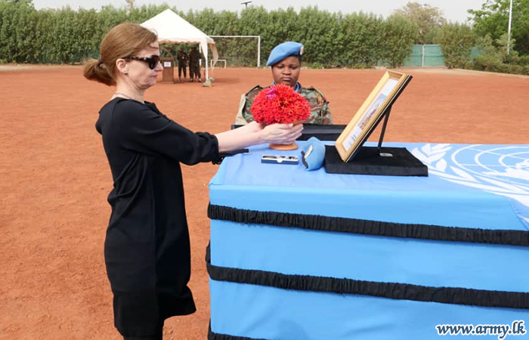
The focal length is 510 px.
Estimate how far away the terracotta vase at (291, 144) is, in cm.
248.0
